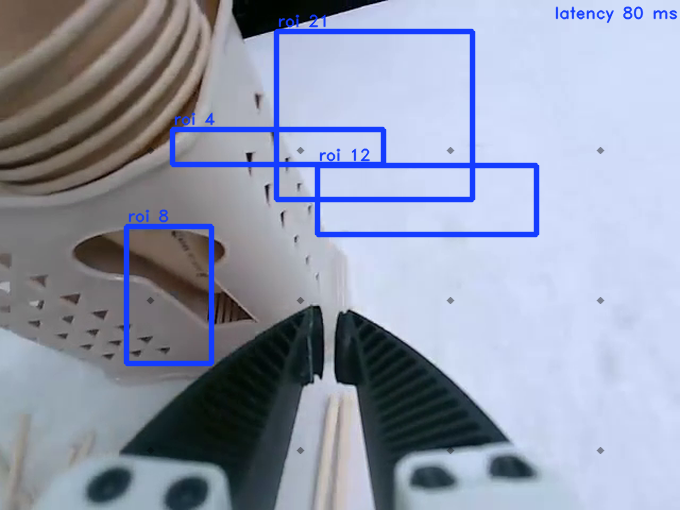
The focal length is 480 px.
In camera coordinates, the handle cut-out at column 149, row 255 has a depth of 173 mm.
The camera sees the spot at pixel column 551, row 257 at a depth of 254 mm.
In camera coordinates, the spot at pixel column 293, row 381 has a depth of 115 mm.
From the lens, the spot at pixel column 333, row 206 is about 309 mm away.
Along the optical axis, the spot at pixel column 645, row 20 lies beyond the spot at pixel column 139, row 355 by 95 mm.
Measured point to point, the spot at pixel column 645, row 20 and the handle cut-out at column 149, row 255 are 354 mm apart.
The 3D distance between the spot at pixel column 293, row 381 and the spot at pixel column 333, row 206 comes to 205 mm.
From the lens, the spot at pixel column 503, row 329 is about 240 mm away.
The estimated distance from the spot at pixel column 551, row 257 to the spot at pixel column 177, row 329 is 190 mm.
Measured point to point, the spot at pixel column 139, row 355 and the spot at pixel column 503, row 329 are 179 mm apart.
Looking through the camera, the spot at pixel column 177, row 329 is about 211 mm away.
